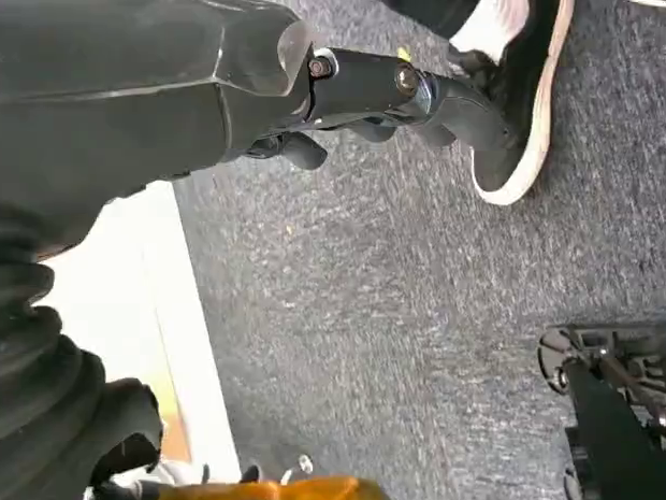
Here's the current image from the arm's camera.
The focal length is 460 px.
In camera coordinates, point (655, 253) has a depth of 50 centimetres.
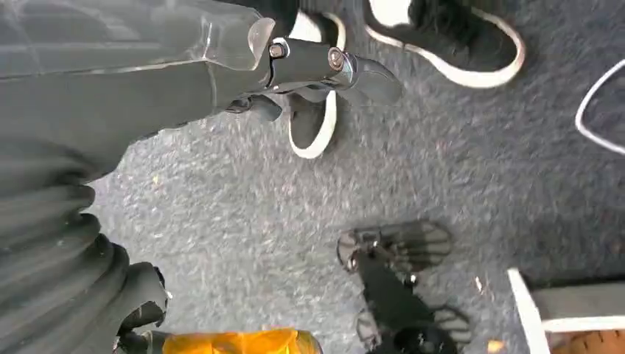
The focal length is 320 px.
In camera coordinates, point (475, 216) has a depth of 59 centimetres.
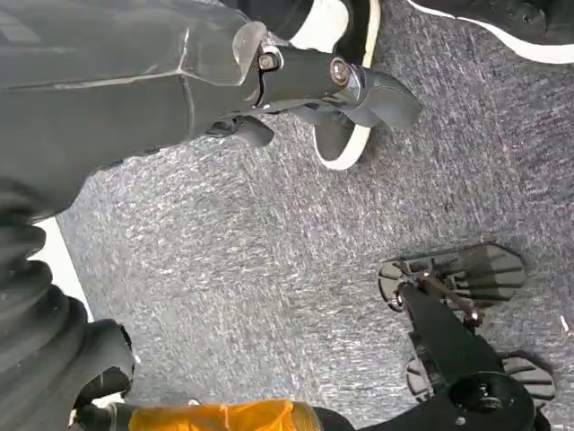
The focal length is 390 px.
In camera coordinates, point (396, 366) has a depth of 72 centimetres.
